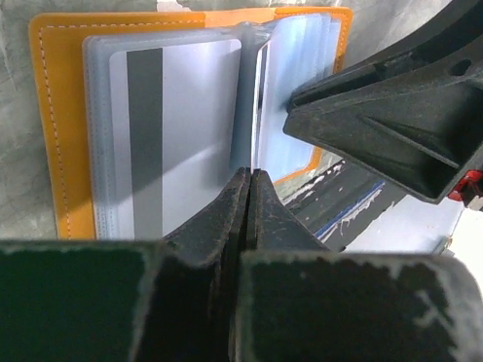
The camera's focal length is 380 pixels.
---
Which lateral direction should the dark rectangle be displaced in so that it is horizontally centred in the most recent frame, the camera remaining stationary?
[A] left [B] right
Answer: B
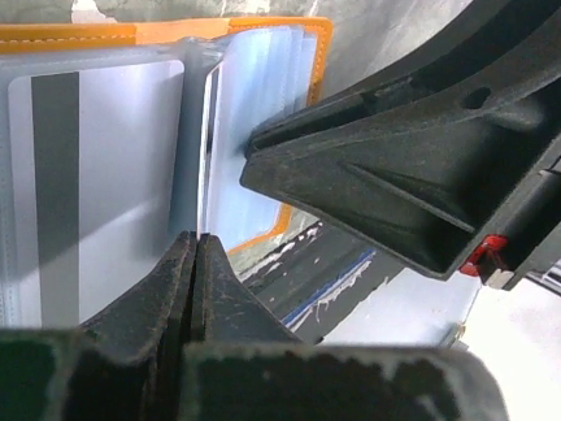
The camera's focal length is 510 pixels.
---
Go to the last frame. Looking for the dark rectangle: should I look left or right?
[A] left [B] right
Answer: A
